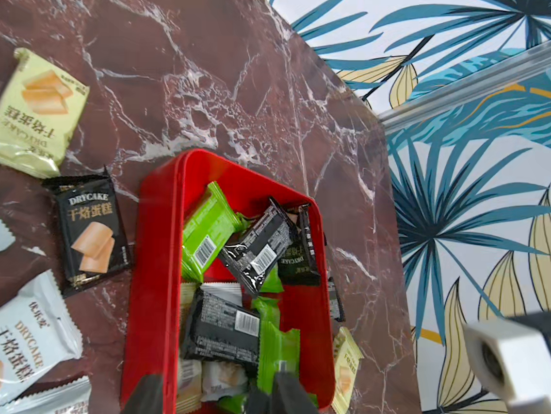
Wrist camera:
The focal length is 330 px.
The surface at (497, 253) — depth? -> The depth is 66.5 centimeters.
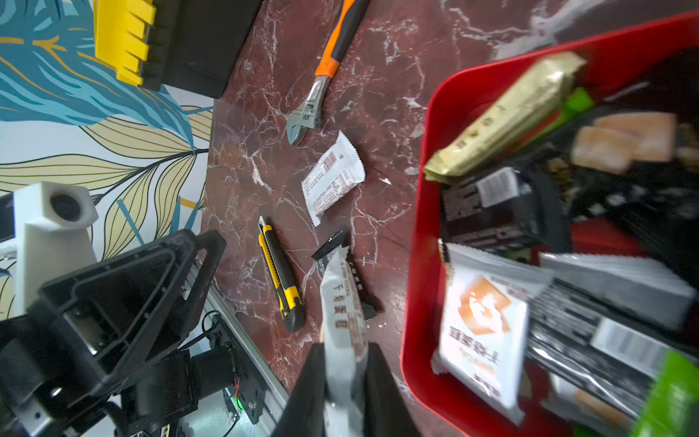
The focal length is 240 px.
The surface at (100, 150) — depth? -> The depth is 47.7 centimeters.
